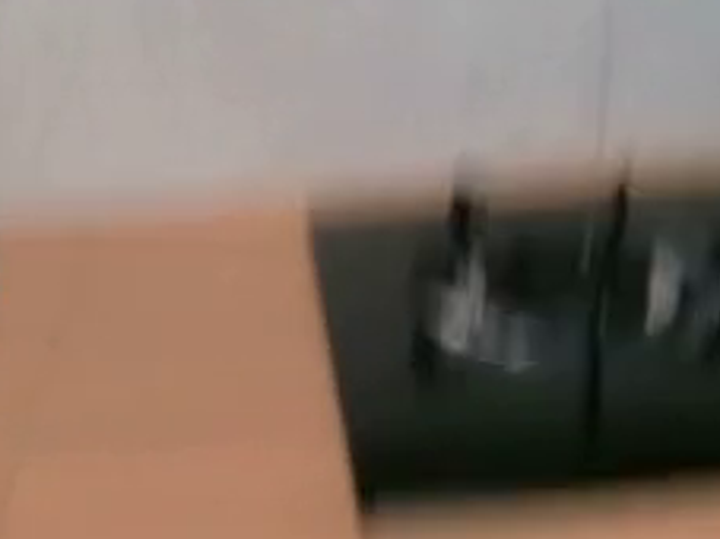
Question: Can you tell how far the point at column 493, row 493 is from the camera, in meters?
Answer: ~0.523m.

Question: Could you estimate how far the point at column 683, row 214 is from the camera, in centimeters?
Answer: ~77.7cm.

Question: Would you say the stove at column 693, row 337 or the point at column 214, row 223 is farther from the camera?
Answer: The point at column 214, row 223.

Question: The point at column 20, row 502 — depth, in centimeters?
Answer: ~52.4cm.

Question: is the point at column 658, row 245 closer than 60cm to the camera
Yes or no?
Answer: No.

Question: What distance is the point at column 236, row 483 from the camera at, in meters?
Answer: ~0.535m.

